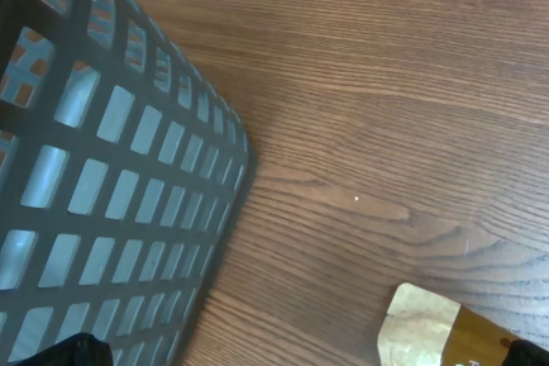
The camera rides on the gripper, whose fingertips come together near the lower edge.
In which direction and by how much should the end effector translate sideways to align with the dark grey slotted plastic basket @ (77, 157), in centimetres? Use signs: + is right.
-9.6
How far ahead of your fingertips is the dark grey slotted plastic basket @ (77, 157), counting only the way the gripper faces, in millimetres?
97
